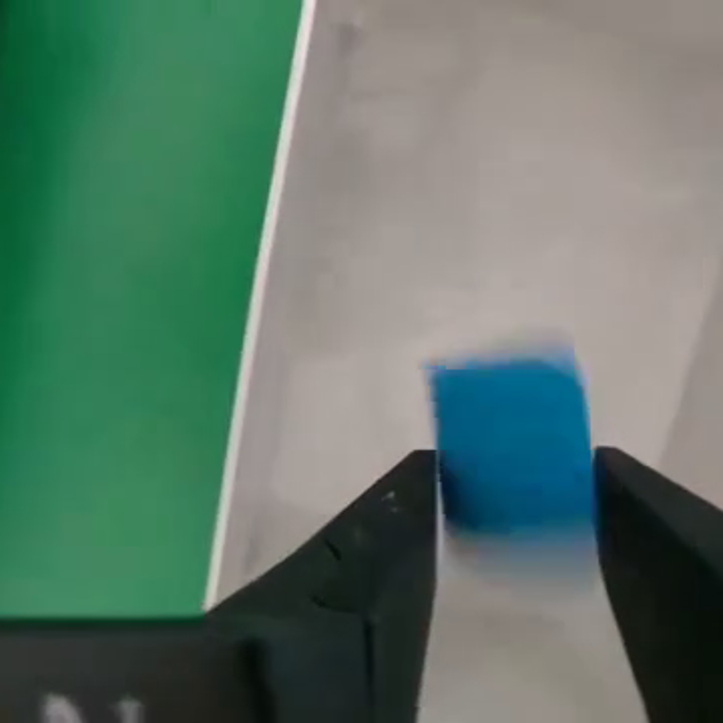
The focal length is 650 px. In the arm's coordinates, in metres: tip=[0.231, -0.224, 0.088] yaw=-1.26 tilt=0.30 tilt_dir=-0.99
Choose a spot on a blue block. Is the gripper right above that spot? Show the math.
Blue block: at (505, 434)
Where the gripper would land: (511, 481)
Error right in the image: about -0.006 m
Error up in the image: about 0.012 m
Image right, in the arm's axes = (cos(yaw), sin(yaw)) = (cos(-1.26), sin(-1.26)) = (0.306, -0.952)
Image up, in the arm's axes = (-sin(yaw), cos(yaw)) = (0.952, 0.306)
Move = error right * image right + error up * image up = -0.006 * (0.306, -0.952) + 0.012 * (0.952, 0.306) = (0.010, 0.009) m
Target = tip + move = (0.231, -0.224) + (0.010, 0.009) = (0.241, -0.215) m
Length of the move = sqrt(0.010^2 + 0.009^2) = 0.013 m
Lined up (within 0.02 m)? 0.013 < 0.02, so yes
